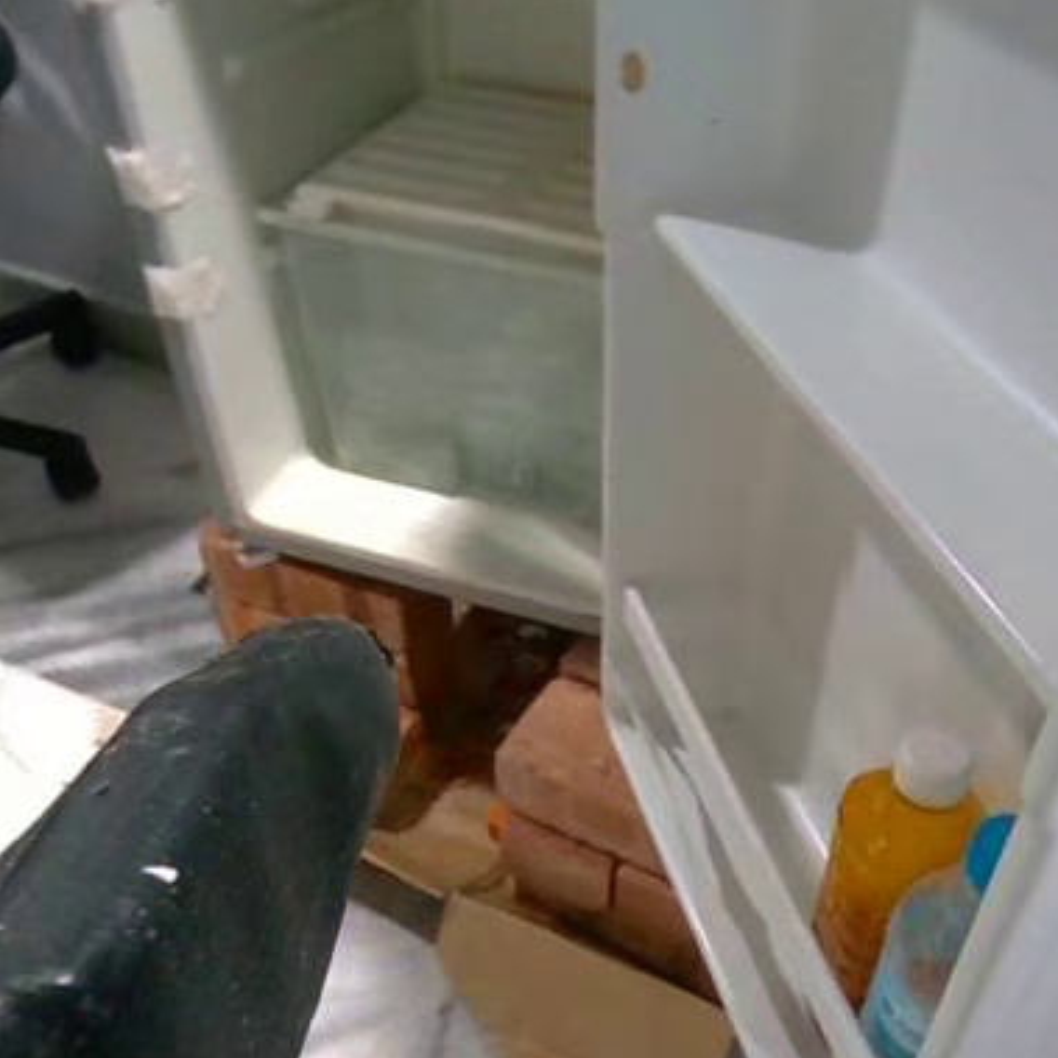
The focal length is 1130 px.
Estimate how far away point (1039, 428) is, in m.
0.40
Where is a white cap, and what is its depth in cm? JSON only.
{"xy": [930, 769], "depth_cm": 46.4}
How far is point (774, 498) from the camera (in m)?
0.59
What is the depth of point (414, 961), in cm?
89.0
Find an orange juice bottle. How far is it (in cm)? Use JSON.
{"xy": [905, 819], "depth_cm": 46.8}
